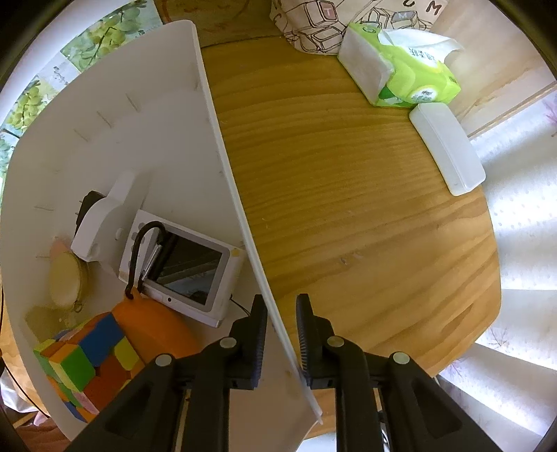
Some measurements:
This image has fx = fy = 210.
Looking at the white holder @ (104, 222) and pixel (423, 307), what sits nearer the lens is the white holder @ (104, 222).
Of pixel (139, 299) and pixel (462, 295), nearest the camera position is pixel (139, 299).
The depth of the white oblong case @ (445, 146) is 16.1 centimetres.
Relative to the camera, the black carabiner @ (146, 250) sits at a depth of 13.0 centimetres.
